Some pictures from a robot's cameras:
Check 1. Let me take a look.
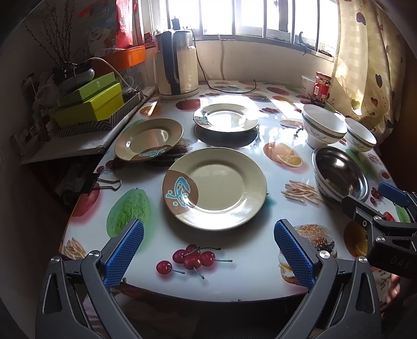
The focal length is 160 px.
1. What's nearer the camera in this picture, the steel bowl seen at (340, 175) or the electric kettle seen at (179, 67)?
steel bowl
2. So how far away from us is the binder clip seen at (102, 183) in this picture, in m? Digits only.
0.25
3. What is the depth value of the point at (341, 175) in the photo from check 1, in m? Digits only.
0.22
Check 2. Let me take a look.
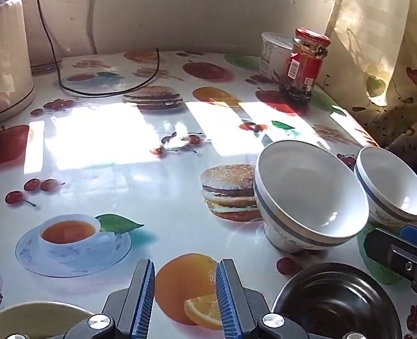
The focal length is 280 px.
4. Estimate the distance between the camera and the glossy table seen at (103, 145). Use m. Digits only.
0.32
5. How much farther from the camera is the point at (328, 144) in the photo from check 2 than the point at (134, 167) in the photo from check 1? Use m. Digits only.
0.14
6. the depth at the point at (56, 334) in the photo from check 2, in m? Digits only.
0.14
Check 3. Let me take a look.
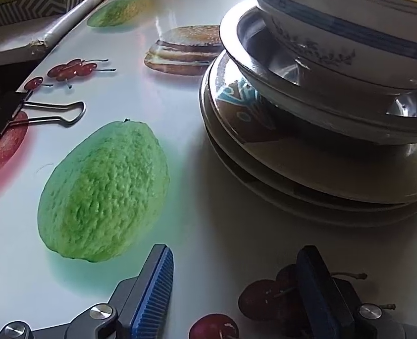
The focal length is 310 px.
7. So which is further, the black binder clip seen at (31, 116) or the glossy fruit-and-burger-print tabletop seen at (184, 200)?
black binder clip
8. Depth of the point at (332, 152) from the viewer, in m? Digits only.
0.12
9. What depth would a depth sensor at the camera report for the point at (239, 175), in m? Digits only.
0.14
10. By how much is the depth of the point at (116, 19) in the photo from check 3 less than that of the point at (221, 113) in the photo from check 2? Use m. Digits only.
0.13
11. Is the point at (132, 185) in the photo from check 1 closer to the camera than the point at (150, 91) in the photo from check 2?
yes
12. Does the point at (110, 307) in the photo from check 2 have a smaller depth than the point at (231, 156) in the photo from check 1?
yes
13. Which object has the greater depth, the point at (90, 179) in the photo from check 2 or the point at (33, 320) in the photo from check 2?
point at (90, 179) in the photo from check 2
